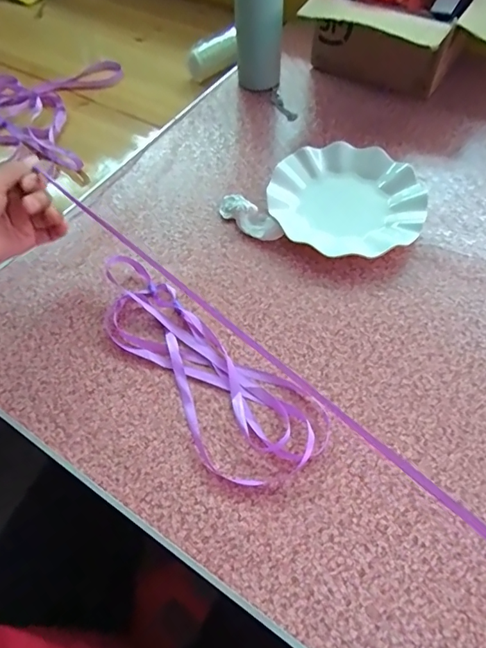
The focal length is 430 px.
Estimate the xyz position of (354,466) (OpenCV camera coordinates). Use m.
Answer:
(0.098, 0.124, 0.378)

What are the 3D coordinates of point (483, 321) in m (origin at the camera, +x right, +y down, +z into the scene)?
(0.248, -0.003, 0.447)

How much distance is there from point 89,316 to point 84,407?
103 millimetres

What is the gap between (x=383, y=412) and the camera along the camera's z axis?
402 mm

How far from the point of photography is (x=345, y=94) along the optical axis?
0.66m

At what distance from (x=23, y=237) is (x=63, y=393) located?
0.16 m

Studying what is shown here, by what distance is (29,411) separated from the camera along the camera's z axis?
411 millimetres

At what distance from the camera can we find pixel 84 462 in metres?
0.38

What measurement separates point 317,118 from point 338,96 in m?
0.07

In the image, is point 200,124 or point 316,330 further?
point 200,124

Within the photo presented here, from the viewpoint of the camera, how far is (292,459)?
381 millimetres

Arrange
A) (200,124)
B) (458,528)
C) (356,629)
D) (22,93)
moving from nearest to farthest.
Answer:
1. (356,629)
2. (458,528)
3. (200,124)
4. (22,93)

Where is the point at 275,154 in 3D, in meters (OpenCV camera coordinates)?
(0.044, -0.231, 0.590)

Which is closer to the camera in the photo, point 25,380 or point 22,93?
point 25,380

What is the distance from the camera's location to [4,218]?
1.361 feet

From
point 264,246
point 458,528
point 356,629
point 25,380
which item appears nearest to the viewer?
point 356,629

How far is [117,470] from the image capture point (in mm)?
378

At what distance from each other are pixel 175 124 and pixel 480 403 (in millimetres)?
533

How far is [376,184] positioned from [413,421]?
11.86 inches

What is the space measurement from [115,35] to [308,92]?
0.66 metres

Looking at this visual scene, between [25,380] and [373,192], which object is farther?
[373,192]

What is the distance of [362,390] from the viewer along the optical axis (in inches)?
16.26

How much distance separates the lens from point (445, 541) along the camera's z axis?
1.129 ft
